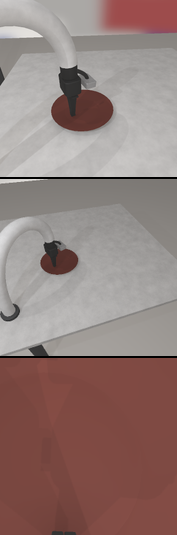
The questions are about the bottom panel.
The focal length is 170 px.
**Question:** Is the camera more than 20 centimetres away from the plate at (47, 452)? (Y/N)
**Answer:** N.

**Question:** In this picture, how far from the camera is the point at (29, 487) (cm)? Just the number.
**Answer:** 12.1

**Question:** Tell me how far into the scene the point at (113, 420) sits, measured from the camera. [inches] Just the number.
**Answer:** 5.3

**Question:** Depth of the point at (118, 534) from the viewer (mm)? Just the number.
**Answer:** 132

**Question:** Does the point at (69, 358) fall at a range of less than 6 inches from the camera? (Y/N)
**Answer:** Y.

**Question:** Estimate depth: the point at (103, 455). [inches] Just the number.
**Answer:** 5.2

